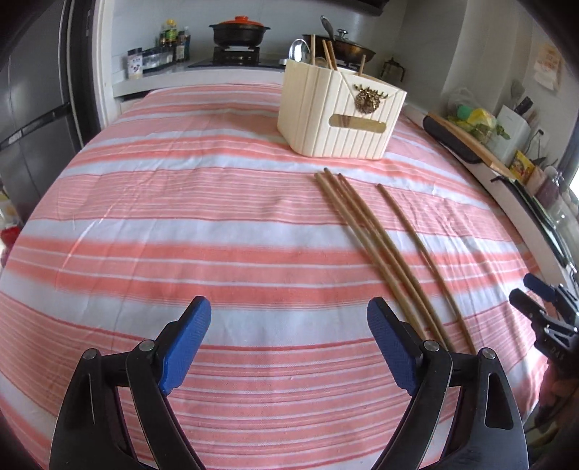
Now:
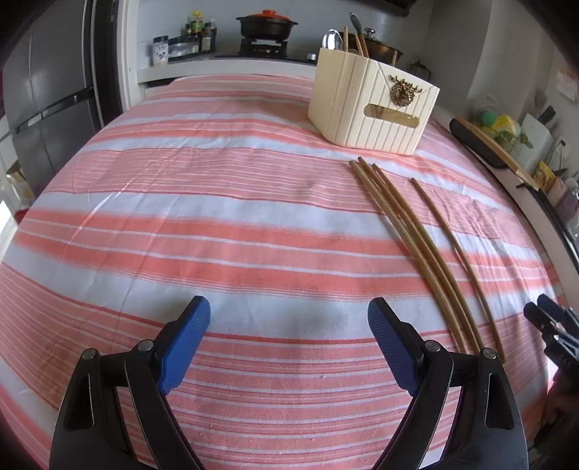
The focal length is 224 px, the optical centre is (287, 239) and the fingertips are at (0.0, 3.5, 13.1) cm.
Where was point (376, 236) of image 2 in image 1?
[339, 246]
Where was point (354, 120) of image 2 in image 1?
[320, 131]
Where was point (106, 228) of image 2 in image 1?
[93, 255]
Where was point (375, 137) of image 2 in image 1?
[342, 145]
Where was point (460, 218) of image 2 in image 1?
[428, 219]
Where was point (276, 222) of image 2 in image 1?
[244, 241]
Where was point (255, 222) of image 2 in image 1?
[225, 242]
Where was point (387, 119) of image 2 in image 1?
[353, 126]
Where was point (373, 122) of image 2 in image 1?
[339, 131]
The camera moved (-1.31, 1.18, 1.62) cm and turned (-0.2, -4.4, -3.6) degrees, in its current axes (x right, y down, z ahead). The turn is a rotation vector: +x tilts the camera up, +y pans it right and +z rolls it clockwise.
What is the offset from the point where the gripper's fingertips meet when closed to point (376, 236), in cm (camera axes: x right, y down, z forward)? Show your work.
Match in image 1: (339, 246)
Lens distortion: too large to triangulate
Depth ≈ 17.1 cm
Right of the camera ≈ 7.2 cm
Down from the camera ≈ -0.3 cm
Offset = (right, down, depth) − fingertips = (7.2, -0.3, 17.1) − (0.0, 3.5, 13.1) = (7.2, -3.8, 4.0) cm
Would the fingertips close on that exact spot? no
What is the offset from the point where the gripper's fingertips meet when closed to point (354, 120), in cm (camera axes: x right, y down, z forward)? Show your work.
Match in image 1: (320, 131)
Lens distortion: too large to triangulate
Depth ≈ 24.0 cm
Right of the camera ≈ 8.2 cm
Down from the camera ≈ -14.6 cm
Offset = (right, down, depth) − fingertips = (8.2, -14.6, 24.0) − (0.0, 3.5, 13.1) = (8.2, -18.1, 10.9) cm
Would the fingertips close on that exact spot? no
